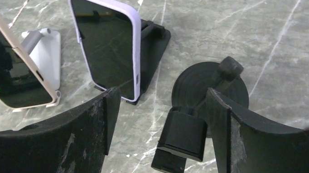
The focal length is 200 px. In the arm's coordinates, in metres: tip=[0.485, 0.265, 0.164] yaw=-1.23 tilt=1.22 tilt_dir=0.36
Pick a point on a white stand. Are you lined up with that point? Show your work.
White stand: at (42, 58)
Where the gripper would land if it went straight down: (174, 115)
Error right in the picture: about -0.217 m
Error up in the picture: about 0.093 m
Picture right, in the arm's axes = (cos(yaw), sin(yaw)) = (cos(-1.23), sin(-1.23)) = (0.334, -0.942)
Picture up, in the arm's axes = (-sin(yaw), cos(yaw)) = (0.942, 0.334)
Move = error right * picture right + error up * picture up = -0.217 * (0.334, -0.942) + 0.093 * (0.942, 0.334) = (0.015, 0.235) m
Goal = tip + move = (0.485, 0.265) + (0.015, 0.235) = (0.500, 0.500) m
Length of the move = sqrt(0.015^2 + 0.235^2) = 0.235 m
Lined up (within 0.02 m)? 0.235 >= 0.02, so no
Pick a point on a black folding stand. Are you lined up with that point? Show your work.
Black folding stand: at (154, 47)
Where the gripper would land if it went straight down: (174, 115)
Error right in the picture: about -0.031 m
Error up in the picture: about 0.109 m
Picture right, in the arm's axes = (cos(yaw), sin(yaw)) = (cos(-1.23), sin(-1.23)) = (0.334, -0.942)
Picture up, in the arm's axes = (-sin(yaw), cos(yaw)) = (0.942, 0.334)
Move = error right * picture right + error up * picture up = -0.031 * (0.334, -0.942) + 0.109 * (0.942, 0.334) = (0.092, 0.066) m
Goal = tip + move = (0.485, 0.265) + (0.092, 0.066) = (0.577, 0.331) m
Length of the move = sqrt(0.092^2 + 0.066^2) = 0.113 m
Lined up (within 0.02 m)? 0.113 >= 0.02, so no
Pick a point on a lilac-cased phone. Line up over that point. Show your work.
Lilac-cased phone: at (106, 47)
Where the gripper would land if it went straight down: (174, 115)
Error right in the picture: about -0.068 m
Error up in the picture: about 0.062 m
Picture right, in the arm's axes = (cos(yaw), sin(yaw)) = (cos(-1.23), sin(-1.23)) = (0.334, -0.942)
Picture up, in the arm's axes = (-sin(yaw), cos(yaw)) = (0.942, 0.334)
Move = error right * picture right + error up * picture up = -0.068 * (0.334, -0.942) + 0.062 * (0.942, 0.334) = (0.036, 0.085) m
Goal = tip + move = (0.485, 0.265) + (0.036, 0.085) = (0.521, 0.350) m
Length of the move = sqrt(0.036^2 + 0.085^2) = 0.092 m
Lined up to begin with (within 0.02 m)? 0.092 >= 0.02, so no
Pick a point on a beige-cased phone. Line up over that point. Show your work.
Beige-cased phone: at (6, 69)
Where the gripper would land if it went straight down: (174, 115)
Error right in the picture: about -0.210 m
Error up in the picture: about 0.050 m
Picture right, in the arm's axes = (cos(yaw), sin(yaw)) = (cos(-1.23), sin(-1.23)) = (0.334, -0.942)
Picture up, in the arm's axes = (-sin(yaw), cos(yaw)) = (0.942, 0.334)
Move = error right * picture right + error up * picture up = -0.210 * (0.334, -0.942) + 0.050 * (0.942, 0.334) = (-0.023, 0.215) m
Goal = tip + move = (0.485, 0.265) + (-0.023, 0.215) = (0.462, 0.480) m
Length of the move = sqrt((-0.023)^2 + 0.215^2) = 0.216 m
Lined up to begin with (within 0.02 m)? 0.216 >= 0.02, so no
